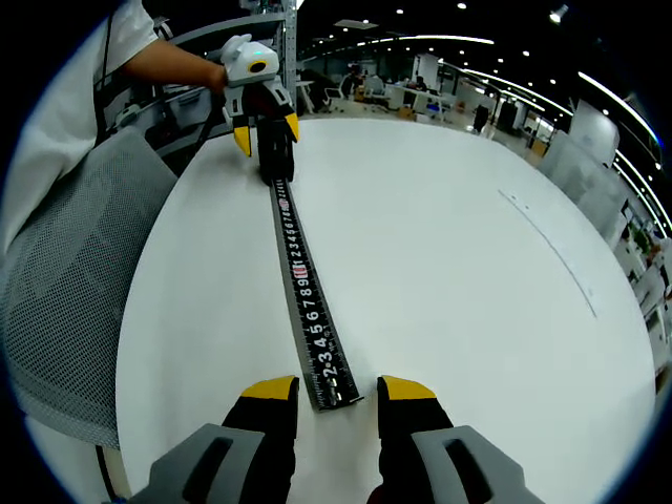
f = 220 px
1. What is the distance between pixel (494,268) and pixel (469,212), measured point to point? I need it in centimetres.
approx 9.1 centimetres
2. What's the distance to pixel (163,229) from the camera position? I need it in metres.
Maybe 0.220 metres.
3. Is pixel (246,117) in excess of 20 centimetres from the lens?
Yep.
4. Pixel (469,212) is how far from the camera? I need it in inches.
It's 9.7 inches away.
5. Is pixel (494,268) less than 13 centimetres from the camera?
Nope.
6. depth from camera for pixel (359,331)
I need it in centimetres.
Pixel (359,331) sits about 15.0 centimetres away.
